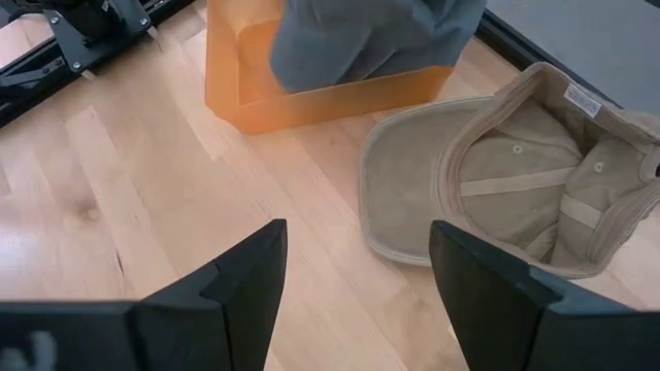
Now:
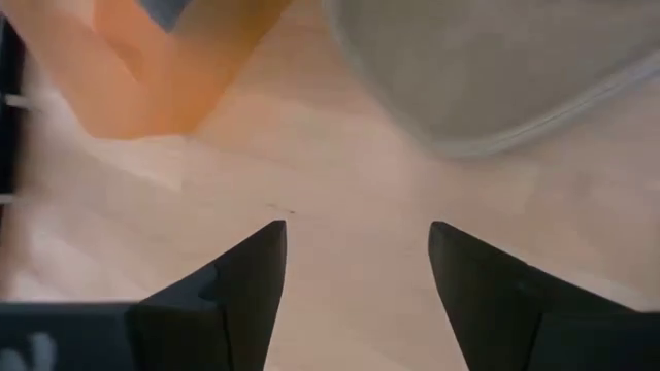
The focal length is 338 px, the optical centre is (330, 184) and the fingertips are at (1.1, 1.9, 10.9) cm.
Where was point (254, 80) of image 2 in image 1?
[303, 136]
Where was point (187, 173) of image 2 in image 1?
[225, 154]
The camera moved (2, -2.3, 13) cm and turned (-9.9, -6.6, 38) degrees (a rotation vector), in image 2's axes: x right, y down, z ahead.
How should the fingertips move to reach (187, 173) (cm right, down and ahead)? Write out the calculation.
Match in image 1: (225, 154)
Lens distortion: small
Without the rotation = (225, 154) rotated by (9.9, 6.6, -38) degrees = (248, 158)
Parallax in x = 248 - 187 = 61 px
Pixels from centre = 248 - 330 = -82 px
Depth = (focal length · move right - pixels from centre · move ahead) / parallax = (338 · 2 - (-82) · 13) / 61 = (676 - (-1066)) / 61 = 1742 / 61 = 28.6 cm
Right of the camera = (x - centre x) · depth / focal length = (187 - 330) · 28.6 / 338 = -12.1 cm
Down from the camera = (y - centre y) · depth / focal length = (173 - 184) · 28.6 / 338 = -0.9 cm
Offset = (right, down, depth) - fingertips = (-12.1, -0.9, 28.6) - (1.1, 1.9, 10.9) = (-13.2, -2.8, 17.7) cm
Would the fingertips close on that exact spot? no
